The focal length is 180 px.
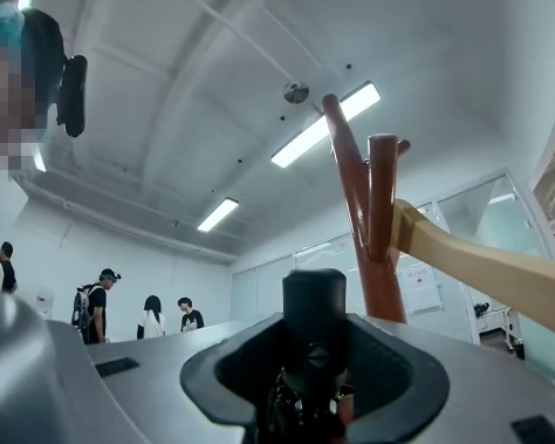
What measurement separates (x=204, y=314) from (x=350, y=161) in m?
4.452

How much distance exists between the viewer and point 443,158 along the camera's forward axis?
4.973 ft

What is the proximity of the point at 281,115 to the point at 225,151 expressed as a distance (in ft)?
3.678

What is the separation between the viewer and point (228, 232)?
4.024 m

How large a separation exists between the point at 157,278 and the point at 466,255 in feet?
14.853

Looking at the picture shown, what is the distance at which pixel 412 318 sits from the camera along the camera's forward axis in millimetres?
1306

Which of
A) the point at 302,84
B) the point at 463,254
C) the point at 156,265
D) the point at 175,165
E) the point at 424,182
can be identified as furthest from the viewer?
the point at 156,265

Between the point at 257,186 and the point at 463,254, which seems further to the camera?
the point at 257,186

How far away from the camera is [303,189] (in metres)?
3.281

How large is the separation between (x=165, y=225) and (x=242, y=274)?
6.718 feet

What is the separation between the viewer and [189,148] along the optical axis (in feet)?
9.127

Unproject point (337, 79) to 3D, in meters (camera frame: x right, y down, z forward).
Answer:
(0.645, -1.751, 1.734)

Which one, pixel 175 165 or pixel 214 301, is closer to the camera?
pixel 175 165

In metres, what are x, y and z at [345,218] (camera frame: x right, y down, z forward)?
(0.966, -0.054, 2.378)

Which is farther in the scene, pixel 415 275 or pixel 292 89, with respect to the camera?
pixel 415 275

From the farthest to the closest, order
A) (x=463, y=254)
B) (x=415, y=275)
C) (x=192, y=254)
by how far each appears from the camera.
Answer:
(x=192, y=254)
(x=415, y=275)
(x=463, y=254)

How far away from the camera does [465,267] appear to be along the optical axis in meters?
0.056

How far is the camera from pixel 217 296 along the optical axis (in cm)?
407.8

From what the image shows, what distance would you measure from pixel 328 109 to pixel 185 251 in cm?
463.9

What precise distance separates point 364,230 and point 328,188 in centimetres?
282.5

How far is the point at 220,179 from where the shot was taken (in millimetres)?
3428

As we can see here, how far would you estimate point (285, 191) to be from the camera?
135.03 inches

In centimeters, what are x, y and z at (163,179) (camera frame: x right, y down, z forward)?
(-230.8, -83.6, 336.3)
